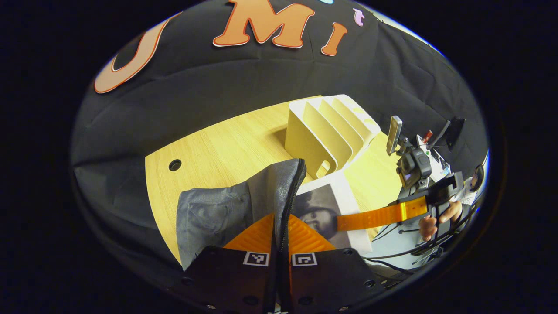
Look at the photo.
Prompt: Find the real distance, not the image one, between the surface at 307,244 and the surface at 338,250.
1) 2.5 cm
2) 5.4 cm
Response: 1

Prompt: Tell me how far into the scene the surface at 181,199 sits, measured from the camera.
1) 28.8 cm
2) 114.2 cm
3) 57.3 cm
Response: 1

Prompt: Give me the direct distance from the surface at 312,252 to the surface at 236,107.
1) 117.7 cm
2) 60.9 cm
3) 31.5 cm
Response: 2

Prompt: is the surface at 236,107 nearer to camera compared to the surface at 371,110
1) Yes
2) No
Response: 1

